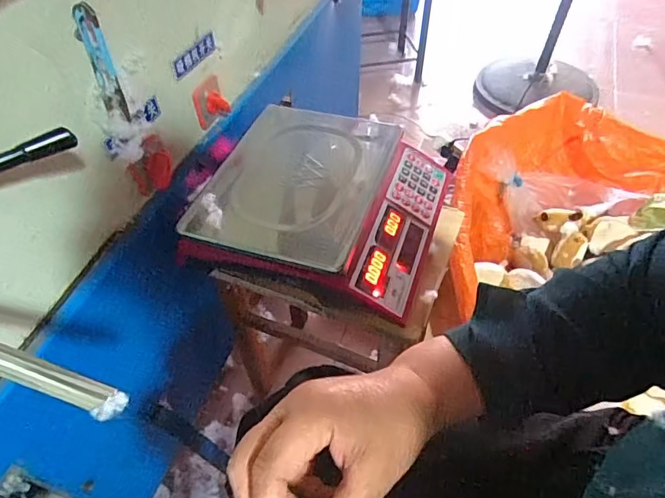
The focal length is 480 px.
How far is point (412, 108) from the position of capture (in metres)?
1.70

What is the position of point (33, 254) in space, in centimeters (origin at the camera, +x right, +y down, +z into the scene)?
(-30.0, 0.6, 47.9)

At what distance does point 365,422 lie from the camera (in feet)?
0.85

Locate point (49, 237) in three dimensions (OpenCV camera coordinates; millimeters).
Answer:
(-291, -12, 491)

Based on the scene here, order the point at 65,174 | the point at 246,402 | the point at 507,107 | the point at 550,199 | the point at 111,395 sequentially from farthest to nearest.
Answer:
the point at 507,107 → the point at 550,199 → the point at 246,402 → the point at 65,174 → the point at 111,395

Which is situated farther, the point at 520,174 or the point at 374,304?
the point at 520,174

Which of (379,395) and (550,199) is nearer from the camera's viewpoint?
(379,395)

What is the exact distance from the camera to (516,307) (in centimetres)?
32.7

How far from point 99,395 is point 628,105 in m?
2.08

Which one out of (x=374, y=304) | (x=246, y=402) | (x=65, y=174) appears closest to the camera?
(x=65, y=174)

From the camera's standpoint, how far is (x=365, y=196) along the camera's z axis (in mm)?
748

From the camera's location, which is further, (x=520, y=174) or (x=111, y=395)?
(x=520, y=174)

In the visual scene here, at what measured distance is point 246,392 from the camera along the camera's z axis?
3.483 feet

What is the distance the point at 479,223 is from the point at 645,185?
529mm

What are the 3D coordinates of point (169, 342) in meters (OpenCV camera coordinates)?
(-0.245, 0.141, 0.716)

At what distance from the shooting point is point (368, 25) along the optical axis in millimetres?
1906

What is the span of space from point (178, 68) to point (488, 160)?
893 millimetres

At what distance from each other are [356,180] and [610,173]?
931 mm

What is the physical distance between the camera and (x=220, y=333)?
78.3cm

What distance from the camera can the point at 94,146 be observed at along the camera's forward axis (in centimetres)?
51.7

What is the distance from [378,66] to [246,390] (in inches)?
48.48

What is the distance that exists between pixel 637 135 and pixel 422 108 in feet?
2.25

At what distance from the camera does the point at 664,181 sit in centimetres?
128.3
